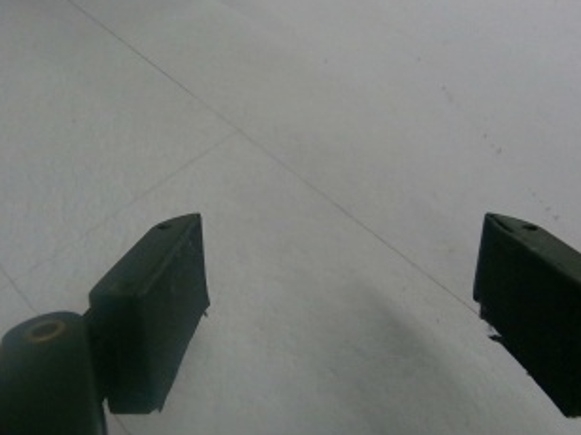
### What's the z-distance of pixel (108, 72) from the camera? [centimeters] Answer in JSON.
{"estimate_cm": 18.2}

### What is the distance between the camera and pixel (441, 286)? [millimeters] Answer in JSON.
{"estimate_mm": 139}

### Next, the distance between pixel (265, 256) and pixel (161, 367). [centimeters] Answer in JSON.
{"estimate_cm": 7.0}

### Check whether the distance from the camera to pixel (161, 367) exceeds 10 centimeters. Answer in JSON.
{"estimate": false}

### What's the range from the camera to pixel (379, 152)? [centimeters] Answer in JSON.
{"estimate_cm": 16.9}

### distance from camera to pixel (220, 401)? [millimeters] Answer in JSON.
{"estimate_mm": 115}

